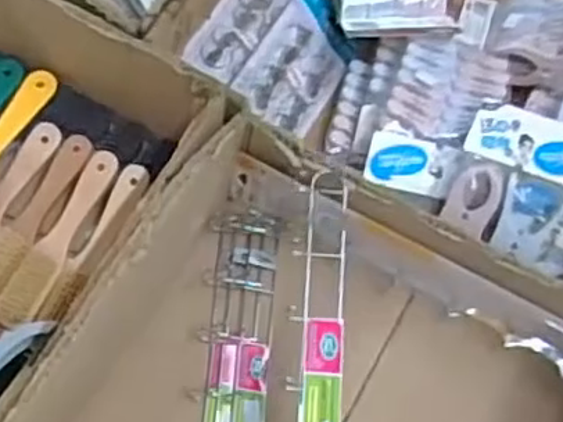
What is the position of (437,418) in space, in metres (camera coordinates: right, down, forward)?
(0.146, 0.196, 0.787)

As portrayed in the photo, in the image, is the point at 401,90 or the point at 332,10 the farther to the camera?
the point at 332,10

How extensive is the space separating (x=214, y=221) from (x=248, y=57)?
185mm

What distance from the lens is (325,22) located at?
944mm

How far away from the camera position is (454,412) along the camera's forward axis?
0.786m

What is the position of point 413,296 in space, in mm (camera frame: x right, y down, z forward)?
(127, 83, 817)

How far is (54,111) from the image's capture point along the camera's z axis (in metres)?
0.878

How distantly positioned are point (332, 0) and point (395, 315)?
354mm

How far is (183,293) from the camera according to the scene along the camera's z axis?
0.782 metres

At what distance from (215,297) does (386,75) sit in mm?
286

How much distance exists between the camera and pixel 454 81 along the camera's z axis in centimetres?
87.5

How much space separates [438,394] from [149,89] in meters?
0.422

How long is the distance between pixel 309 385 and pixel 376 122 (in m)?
0.312

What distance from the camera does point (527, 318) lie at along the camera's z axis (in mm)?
789

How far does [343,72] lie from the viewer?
93.4 centimetres

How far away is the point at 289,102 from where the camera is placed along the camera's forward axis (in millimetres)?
901

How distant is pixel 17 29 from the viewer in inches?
33.59

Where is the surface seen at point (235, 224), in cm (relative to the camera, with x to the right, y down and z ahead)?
(-4.7, 1.4, 83.0)

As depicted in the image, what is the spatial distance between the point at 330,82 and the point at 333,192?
227 mm
